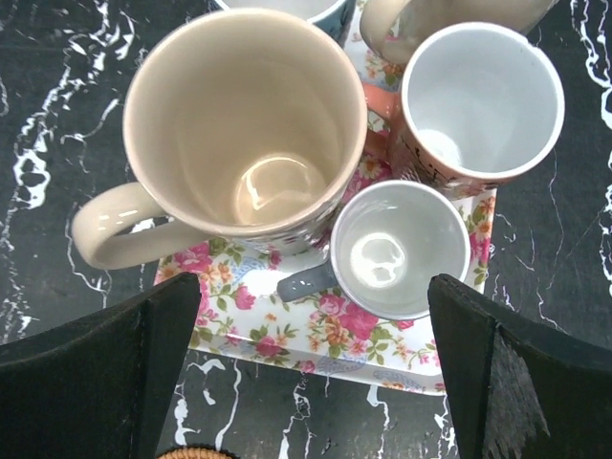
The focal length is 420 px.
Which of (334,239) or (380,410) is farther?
(380,410)

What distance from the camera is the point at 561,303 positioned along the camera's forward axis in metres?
0.281

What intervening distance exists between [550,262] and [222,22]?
0.863 ft

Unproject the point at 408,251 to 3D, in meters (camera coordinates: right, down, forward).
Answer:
(0.064, 0.013, 0.252)

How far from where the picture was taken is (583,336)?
0.907 ft

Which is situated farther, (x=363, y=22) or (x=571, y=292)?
(x=571, y=292)

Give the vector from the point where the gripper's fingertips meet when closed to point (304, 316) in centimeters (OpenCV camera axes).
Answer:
(-0.2, 4.0, 13.2)

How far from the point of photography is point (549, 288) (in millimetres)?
283

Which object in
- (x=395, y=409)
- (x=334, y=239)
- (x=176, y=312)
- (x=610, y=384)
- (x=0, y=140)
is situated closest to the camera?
(x=610, y=384)

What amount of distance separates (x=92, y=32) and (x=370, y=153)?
0.763ft

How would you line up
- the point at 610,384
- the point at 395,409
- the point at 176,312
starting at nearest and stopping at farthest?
the point at 610,384, the point at 176,312, the point at 395,409

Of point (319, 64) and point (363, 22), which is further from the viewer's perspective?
point (363, 22)

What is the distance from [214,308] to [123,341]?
18.8 centimetres

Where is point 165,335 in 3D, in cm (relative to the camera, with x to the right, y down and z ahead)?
(-4.1, 3.1, 12.3)

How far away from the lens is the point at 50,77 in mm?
320

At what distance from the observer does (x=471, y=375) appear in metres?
0.103

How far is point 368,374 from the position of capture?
263 mm

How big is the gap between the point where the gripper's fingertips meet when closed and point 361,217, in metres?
0.081

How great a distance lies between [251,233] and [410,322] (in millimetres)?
167

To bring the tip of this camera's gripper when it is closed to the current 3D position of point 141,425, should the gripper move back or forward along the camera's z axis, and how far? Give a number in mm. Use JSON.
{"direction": "back", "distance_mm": 42}

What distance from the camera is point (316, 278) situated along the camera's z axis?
24.2 cm

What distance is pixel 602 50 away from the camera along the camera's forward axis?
31.3cm

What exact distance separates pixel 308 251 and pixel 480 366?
19.5 centimetres

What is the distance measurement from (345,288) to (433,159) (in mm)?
74

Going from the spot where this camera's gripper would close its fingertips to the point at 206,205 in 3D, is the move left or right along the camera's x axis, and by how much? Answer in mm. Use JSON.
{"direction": "left", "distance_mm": 52}

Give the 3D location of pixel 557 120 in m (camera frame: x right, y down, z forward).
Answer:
(0.122, -0.053, 0.193)

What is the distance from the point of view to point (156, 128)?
0.557ft
